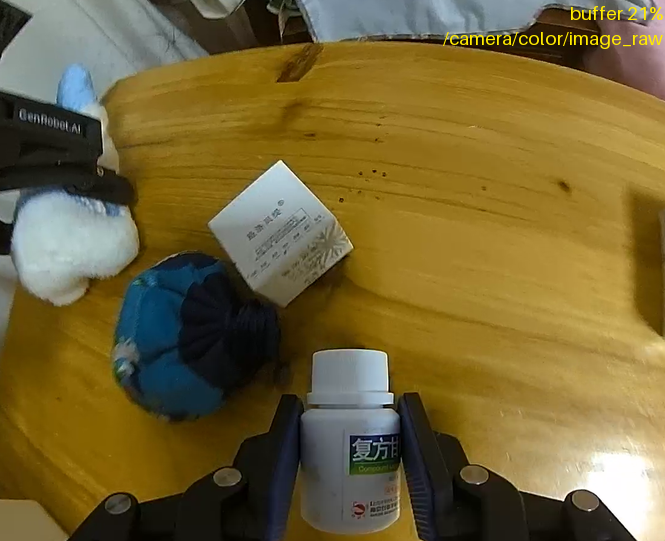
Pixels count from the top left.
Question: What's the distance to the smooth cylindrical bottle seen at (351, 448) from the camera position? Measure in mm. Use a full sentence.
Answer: The distance from the camera to the smooth cylindrical bottle seen at (351, 448) is 86 millimeters.

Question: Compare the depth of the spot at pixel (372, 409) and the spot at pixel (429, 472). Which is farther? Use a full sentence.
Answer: Depth comparison of the spot at pixel (372, 409) and the spot at pixel (429, 472): the farther is the spot at pixel (372, 409).

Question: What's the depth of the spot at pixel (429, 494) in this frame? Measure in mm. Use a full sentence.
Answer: The estimated depth of the spot at pixel (429, 494) from the camera is 65 millimeters.

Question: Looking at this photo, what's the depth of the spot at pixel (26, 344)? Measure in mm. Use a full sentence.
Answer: The z-distance from the camera to the spot at pixel (26, 344) is 224 millimeters.

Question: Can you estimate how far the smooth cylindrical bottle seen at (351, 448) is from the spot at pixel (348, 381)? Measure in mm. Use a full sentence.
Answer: From the spot at pixel (348, 381) to the smooth cylindrical bottle seen at (351, 448) it is 18 millimeters.

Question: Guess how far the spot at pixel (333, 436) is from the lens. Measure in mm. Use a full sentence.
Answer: The estimated depth of the spot at pixel (333, 436) from the camera is 88 millimeters.

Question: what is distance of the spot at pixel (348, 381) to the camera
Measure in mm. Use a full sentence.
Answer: The distance from the camera to the spot at pixel (348, 381) is 97 millimeters.

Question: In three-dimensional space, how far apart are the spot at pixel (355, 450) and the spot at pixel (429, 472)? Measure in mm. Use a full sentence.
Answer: Taking depth into account, the spot at pixel (355, 450) and the spot at pixel (429, 472) are 22 millimeters apart.

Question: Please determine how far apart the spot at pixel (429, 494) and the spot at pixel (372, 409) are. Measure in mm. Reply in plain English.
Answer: Straight-line distance, the spot at pixel (429, 494) to the spot at pixel (372, 409): 30 millimeters.

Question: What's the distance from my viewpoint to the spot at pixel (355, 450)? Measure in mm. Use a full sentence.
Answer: From the viewpoint of this photo, the spot at pixel (355, 450) is 86 millimeters away.

